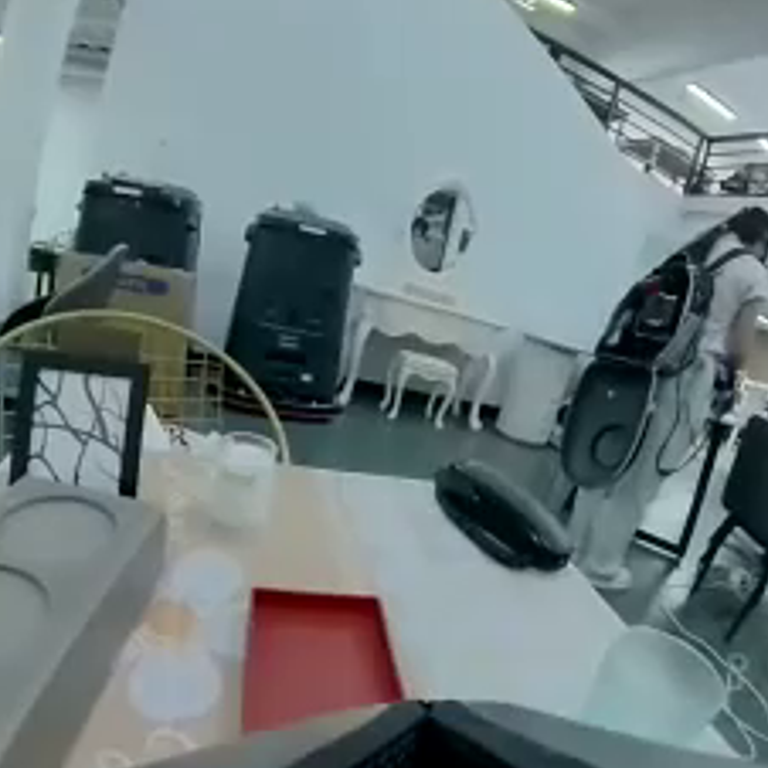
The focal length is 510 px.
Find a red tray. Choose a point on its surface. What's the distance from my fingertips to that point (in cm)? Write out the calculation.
Where the fingertips would meet: pixel (455, 691), depth ≈ 11.0 cm
Red tray: pixel (324, 660), depth ≈ 34.3 cm
Ahead = object depth - fingertip depth = 34.3 - 11.0 = 23.3 cm
Right of the fingertips ≈ -7.5 cm
Down from the fingertips ≈ 9.1 cm
Distance = sqrt(ahead^2 + right^2 + down^2) = sqrt(23.3^2 + (-7.5)^2 + 9.1^2) = 26.1 cm
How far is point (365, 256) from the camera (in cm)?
302.8
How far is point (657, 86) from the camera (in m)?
4.29
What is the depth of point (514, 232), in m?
3.35
